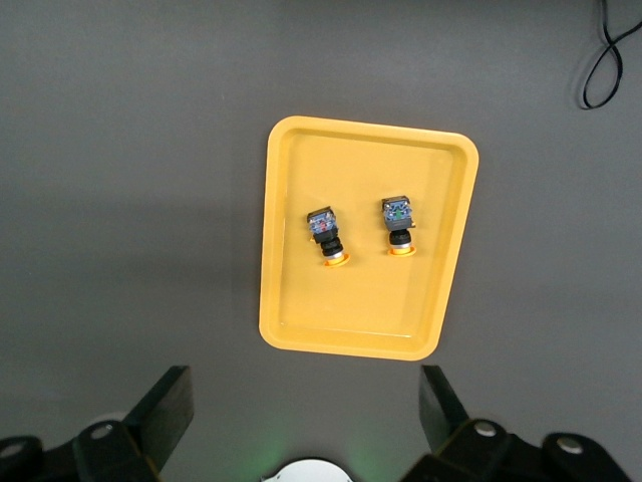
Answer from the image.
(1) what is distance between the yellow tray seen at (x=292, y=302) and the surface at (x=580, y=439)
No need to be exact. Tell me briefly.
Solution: Around 50cm, point to point.
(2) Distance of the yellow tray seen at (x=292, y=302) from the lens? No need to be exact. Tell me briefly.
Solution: Roughly 59cm.
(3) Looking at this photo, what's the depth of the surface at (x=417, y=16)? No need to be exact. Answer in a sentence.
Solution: It's roughly 46cm from the lens.
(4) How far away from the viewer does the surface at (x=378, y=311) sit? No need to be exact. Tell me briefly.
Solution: Estimated at 59cm.
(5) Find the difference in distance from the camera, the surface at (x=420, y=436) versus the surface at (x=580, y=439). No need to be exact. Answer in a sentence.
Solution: My estimate is 57cm.
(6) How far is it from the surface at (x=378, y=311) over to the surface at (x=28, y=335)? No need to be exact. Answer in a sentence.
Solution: I get 56cm.
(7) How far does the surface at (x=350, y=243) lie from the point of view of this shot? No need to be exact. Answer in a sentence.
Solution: It's 55cm away.
